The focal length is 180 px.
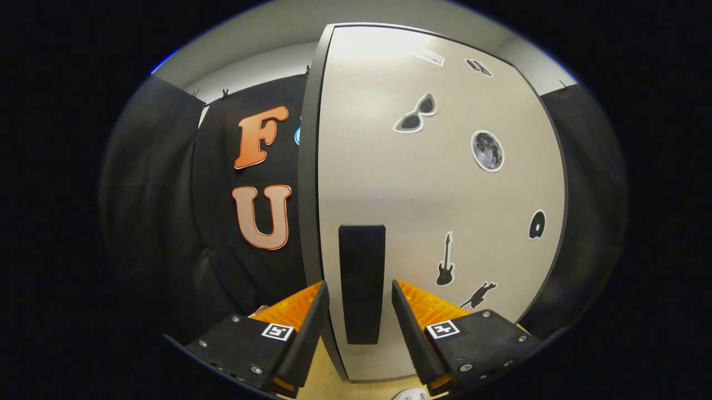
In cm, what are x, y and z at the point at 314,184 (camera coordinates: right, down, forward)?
(-3.9, -2.2, 14.8)

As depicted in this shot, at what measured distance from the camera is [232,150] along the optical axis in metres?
0.64

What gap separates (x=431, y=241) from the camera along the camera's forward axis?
0.490 feet

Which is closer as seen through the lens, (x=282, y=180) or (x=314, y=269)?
(x=314, y=269)

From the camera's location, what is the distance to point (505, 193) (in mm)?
143

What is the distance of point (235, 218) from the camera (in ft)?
2.15

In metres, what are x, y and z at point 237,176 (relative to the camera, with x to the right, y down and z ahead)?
(-0.530, -0.153, 0.643)

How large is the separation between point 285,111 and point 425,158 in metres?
0.76

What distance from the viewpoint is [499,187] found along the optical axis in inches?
5.66

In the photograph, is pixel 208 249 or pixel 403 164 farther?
pixel 208 249

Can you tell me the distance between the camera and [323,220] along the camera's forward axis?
14.9 cm

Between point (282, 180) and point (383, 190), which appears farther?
point (282, 180)

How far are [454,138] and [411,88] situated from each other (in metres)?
0.07

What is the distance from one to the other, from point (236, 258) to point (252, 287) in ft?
0.61

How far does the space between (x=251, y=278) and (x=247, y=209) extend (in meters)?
0.38

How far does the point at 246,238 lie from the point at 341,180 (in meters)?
0.72

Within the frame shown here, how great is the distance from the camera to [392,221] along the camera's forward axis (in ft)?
0.49

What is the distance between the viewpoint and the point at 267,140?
0.64m

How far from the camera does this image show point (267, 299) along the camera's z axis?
2.245 ft

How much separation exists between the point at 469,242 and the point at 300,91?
906 millimetres

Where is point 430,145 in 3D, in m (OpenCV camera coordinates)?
(0.062, -0.063, 0.146)
